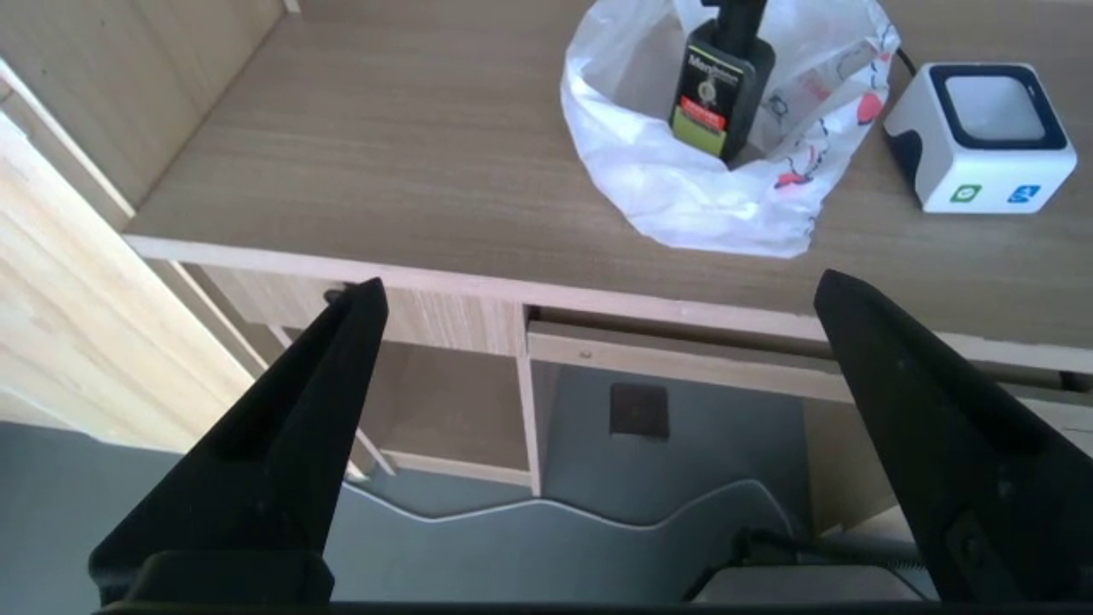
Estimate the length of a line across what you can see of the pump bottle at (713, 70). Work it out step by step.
Actual span ≈ 6.6 cm
Edges: (683, 60), (764, 88)
Apparent span = √((764 − 683)² + (88 − 60)²) = 86 px
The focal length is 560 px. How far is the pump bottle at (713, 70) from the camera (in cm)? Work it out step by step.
Distance = focal length × actual span / apparent span = 560 × 6.6 / 86 = 43.0 cm
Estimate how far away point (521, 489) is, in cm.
105.5
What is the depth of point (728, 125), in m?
0.451
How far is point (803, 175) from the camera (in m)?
0.407
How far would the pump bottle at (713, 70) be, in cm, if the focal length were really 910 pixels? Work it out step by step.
Distance = focal length × actual span / apparent span = 910 × 6.6 / 86 = 69.8 cm
